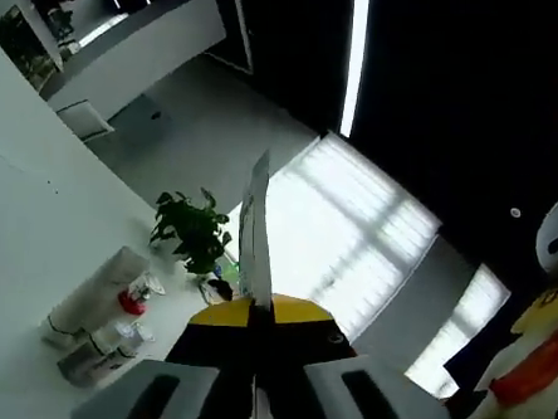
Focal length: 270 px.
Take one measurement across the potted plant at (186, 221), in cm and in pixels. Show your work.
Real span ≈ 36.3 cm
Endpoints: (158, 200), (223, 250)
Apparent span = √((223 - 158)² + (250 - 200)²) = 82 px
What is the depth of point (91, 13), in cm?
406.3
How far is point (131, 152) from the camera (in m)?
3.165
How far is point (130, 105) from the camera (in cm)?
355.4
